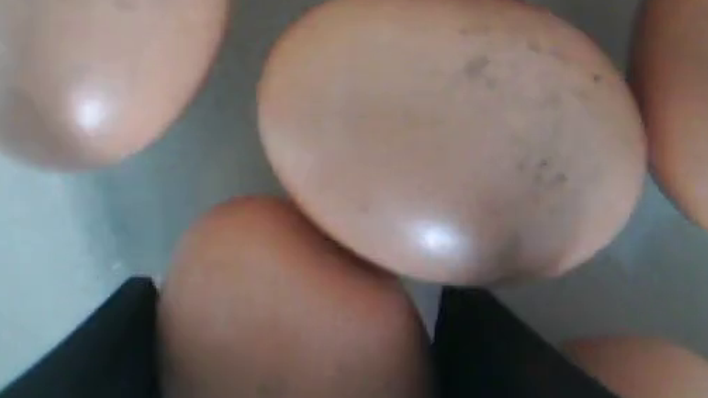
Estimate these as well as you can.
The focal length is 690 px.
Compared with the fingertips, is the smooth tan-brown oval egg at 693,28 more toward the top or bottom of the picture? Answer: Top.
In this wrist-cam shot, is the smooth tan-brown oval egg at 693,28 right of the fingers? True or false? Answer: True.
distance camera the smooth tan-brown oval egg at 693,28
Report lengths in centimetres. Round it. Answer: 10 cm.
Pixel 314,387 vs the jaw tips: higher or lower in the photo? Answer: Lower.
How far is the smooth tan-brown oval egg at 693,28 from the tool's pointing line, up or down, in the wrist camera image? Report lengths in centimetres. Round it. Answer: Up 5 cm.
